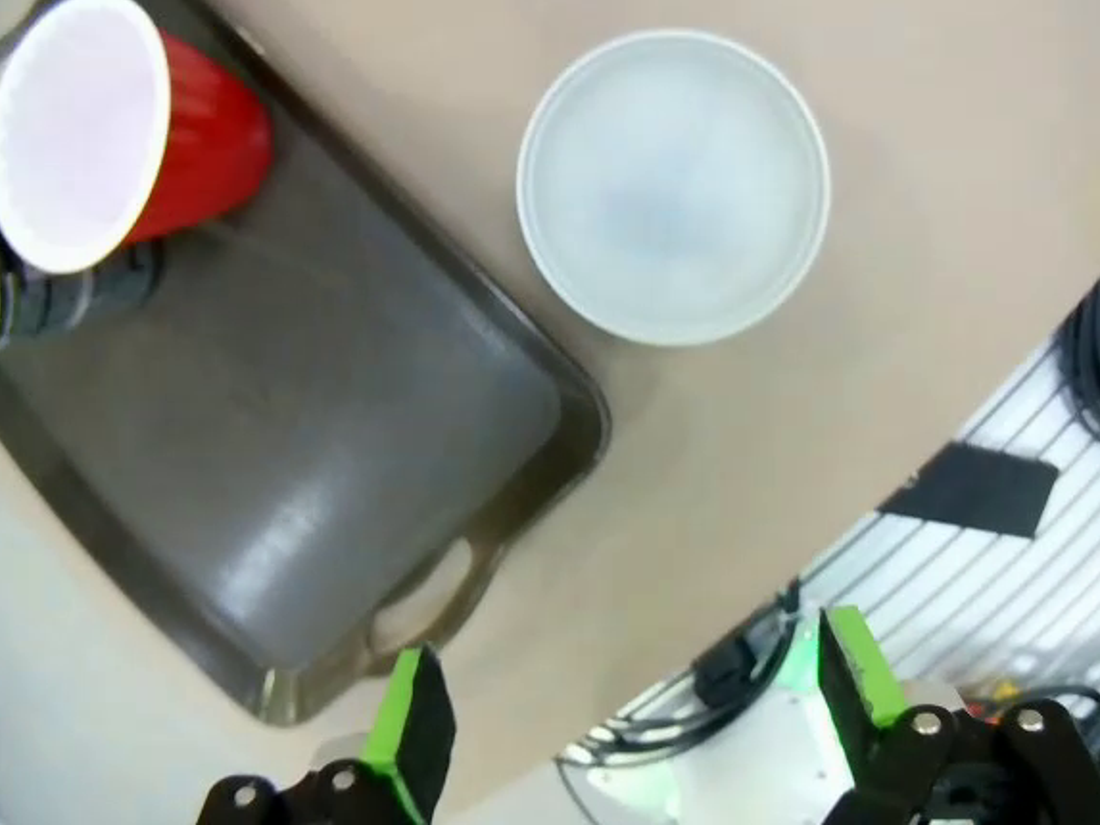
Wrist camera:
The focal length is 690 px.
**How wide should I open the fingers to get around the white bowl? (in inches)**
about 4.8in

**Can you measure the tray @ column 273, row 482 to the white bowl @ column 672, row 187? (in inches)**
about 9.4in

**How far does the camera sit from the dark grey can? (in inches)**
about 8.3in

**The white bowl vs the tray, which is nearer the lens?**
the white bowl

